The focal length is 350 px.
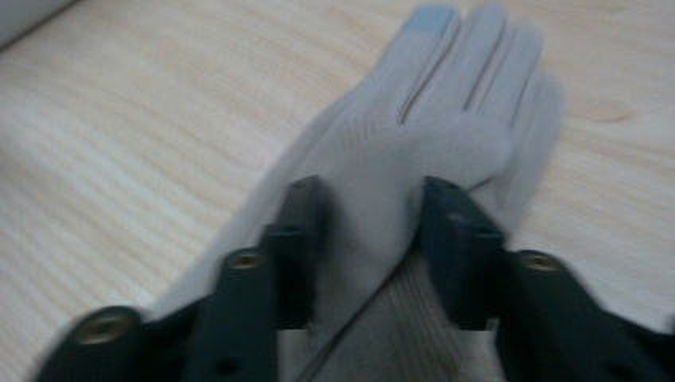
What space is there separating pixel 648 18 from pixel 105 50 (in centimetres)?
26.0

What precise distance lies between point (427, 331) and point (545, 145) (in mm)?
74

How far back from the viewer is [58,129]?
0.494ft

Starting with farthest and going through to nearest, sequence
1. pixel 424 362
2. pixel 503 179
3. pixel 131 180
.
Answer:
pixel 131 180, pixel 503 179, pixel 424 362

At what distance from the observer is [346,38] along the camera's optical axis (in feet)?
0.541

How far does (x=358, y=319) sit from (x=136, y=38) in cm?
18.0

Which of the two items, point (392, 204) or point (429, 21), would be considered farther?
point (429, 21)

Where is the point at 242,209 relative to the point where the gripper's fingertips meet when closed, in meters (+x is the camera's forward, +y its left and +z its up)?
(0.004, 0.040, 0.002)

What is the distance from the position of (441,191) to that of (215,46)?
0.138 meters

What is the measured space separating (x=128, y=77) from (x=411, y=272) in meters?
0.159

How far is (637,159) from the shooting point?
0.399ft

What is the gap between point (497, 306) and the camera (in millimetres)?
73

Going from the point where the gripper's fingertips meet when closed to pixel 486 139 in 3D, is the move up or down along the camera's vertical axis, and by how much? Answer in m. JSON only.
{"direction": "up", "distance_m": 0.025}

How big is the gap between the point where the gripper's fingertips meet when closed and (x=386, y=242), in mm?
18

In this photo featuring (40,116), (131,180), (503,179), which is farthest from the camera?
(40,116)

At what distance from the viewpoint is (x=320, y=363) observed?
84 millimetres

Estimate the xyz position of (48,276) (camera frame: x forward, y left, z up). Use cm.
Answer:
(11.7, 9.8, -2.9)

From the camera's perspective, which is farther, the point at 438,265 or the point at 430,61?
the point at 430,61

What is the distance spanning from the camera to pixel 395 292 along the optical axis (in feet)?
0.300

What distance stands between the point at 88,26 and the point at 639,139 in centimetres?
26.3

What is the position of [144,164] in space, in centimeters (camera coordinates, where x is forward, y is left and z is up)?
(13.7, 7.7, 1.1)

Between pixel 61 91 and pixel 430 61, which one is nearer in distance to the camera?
pixel 430 61

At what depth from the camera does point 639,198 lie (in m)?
0.115

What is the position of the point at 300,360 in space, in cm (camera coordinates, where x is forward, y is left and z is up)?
(8.5, 0.9, -4.1)

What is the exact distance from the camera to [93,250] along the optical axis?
0.121m

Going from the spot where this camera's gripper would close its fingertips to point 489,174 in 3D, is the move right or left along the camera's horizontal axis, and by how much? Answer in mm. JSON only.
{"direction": "right", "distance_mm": 37}

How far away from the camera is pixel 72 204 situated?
0.131m
